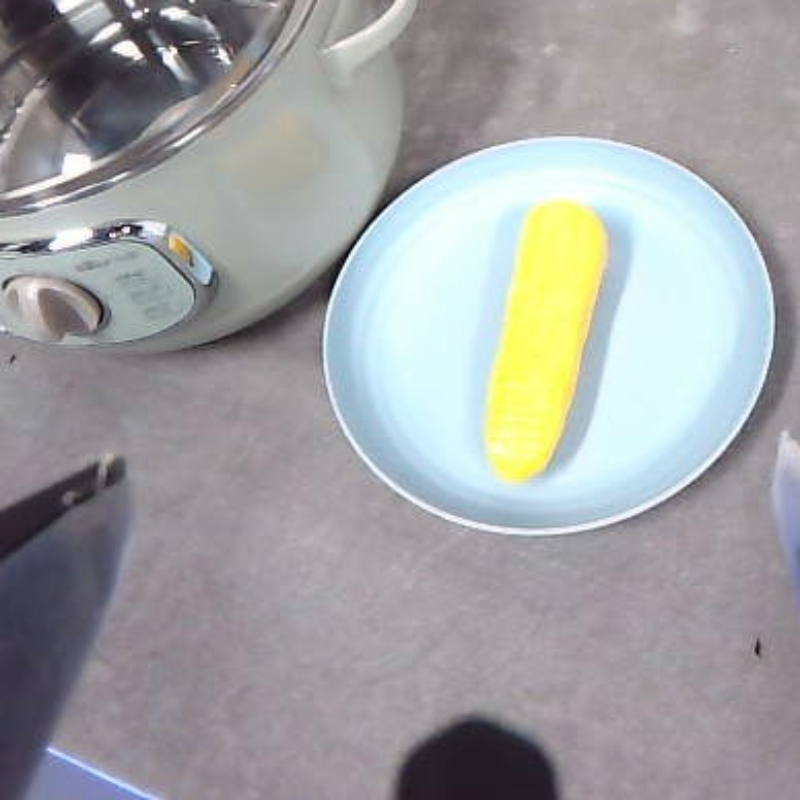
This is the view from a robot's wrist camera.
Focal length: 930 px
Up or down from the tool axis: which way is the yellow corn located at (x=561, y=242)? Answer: down
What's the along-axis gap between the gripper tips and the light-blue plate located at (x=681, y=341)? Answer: around 263 millimetres
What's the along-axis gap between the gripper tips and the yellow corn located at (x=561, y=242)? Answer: around 275 millimetres
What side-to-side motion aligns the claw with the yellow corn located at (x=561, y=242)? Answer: right 45 millimetres
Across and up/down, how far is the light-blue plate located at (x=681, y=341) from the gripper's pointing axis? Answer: right 98 millimetres, then down 93 millimetres
